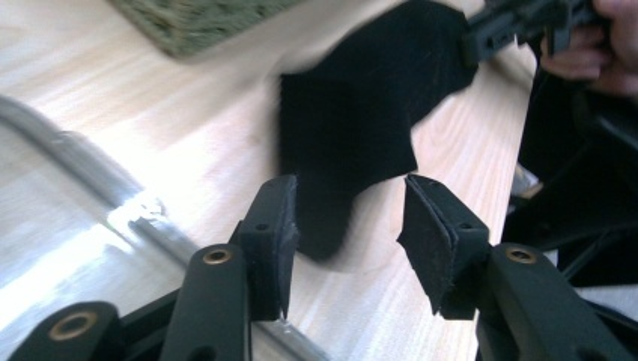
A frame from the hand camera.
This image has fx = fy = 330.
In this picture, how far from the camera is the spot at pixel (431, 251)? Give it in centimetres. 8.1 cm
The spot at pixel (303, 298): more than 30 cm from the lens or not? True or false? False
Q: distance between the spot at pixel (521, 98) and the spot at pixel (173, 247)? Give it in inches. 13.6 in
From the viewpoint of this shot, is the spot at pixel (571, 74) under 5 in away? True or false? False
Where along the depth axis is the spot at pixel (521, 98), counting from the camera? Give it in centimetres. 32.5 cm
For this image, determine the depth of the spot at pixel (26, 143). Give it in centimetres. 10.5 cm
